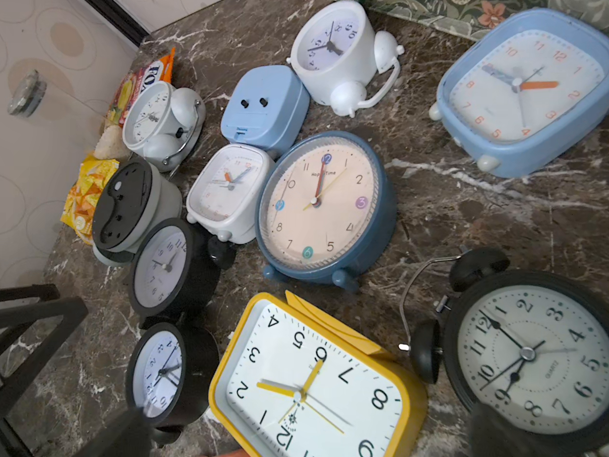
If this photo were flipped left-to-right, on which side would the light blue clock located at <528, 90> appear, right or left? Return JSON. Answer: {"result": "left"}
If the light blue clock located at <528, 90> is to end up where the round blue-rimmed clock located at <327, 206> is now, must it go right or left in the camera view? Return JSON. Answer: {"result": "left"}
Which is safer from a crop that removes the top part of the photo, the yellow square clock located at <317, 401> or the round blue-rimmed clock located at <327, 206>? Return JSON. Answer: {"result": "the yellow square clock"}
